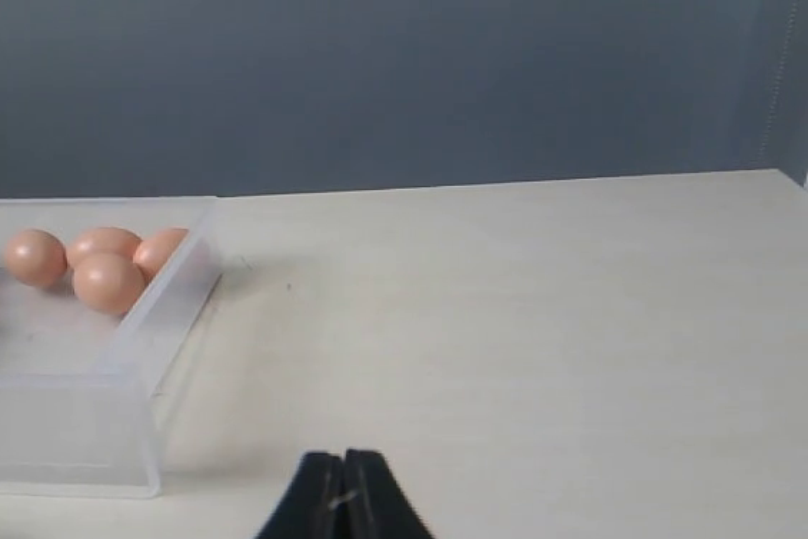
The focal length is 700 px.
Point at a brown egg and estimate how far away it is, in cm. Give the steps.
Location: (107, 278)
Opposite edges: (94, 309), (121, 256)
Span in the image = sqrt((121 - 94)**2 + (309 - 256)**2) = 59 px
Real span ~ 4.0 cm
Depth = focal length * real span / span in the image = 700 * 4.0 / 59 = 47.5 cm
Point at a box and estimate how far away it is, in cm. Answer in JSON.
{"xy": [27, 401], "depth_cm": 34.2}
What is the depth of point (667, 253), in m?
0.522
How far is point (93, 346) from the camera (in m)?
0.478
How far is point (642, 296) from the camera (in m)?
0.478
